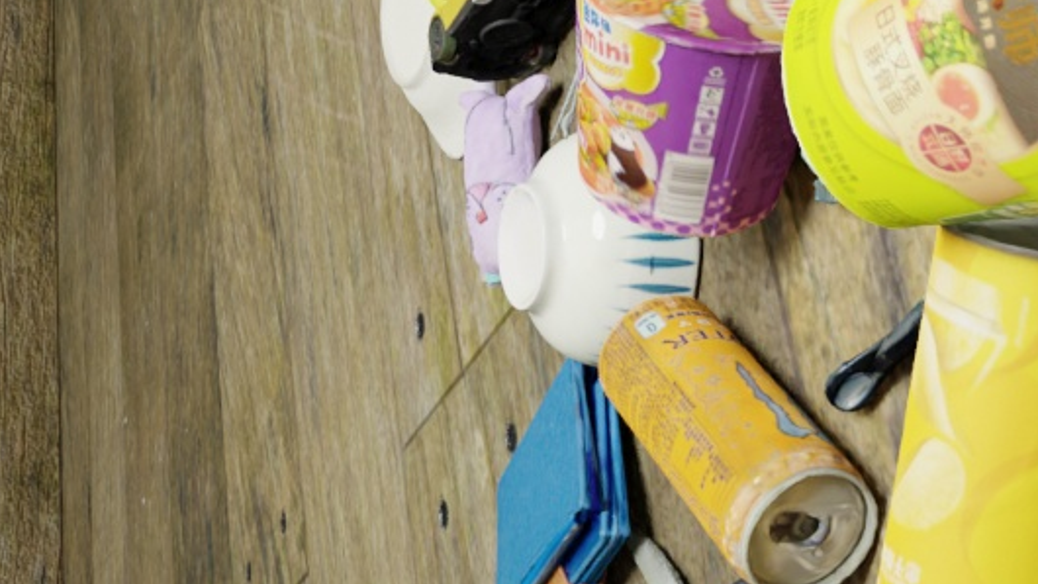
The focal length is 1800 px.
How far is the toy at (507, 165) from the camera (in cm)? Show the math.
Endpoints: (534, 74), (492, 284)
Actual span ~ 11.6 cm
Span in pixels = sqrt((534 - 492)**2 + (284 - 74)**2) = 214 px
Depth = focal length * actual span / span in pixels = 1800 * 11.6 / 214 = 97.6 cm
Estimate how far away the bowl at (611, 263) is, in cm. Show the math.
Endpoints: (541, 157), (693, 293)
Actual span ~ 9.5 cm
Span in pixels = sqrt((693 - 541)**2 + (293 - 157)**2) = 204 px
Depth = focal length * actual span / span in pixels = 1800 * 9.5 / 204 = 83.8 cm
